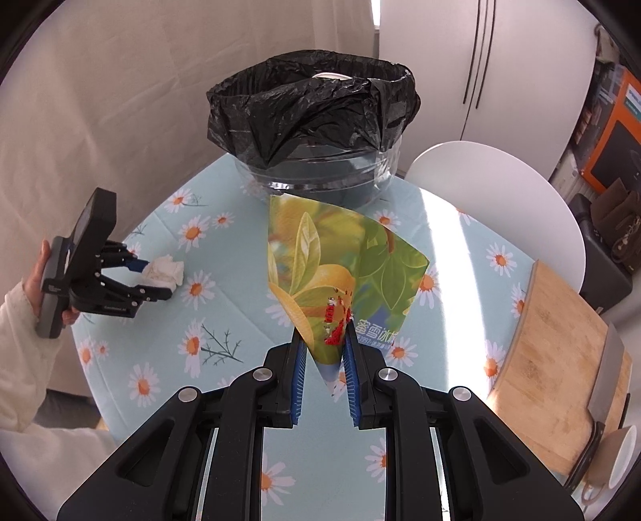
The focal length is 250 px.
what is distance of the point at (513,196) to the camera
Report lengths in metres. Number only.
0.314
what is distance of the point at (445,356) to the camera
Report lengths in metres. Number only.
0.230
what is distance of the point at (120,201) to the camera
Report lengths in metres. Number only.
0.474
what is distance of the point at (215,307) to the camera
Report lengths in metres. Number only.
0.282
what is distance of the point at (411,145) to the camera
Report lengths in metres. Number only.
1.216
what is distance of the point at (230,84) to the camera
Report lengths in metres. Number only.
0.255
